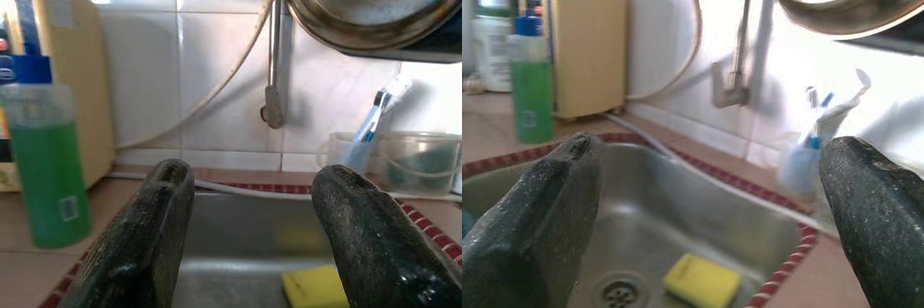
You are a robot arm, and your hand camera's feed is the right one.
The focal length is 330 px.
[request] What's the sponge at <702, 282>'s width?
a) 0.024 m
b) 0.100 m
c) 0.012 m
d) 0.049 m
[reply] b
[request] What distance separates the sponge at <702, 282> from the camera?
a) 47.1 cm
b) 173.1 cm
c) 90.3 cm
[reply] a
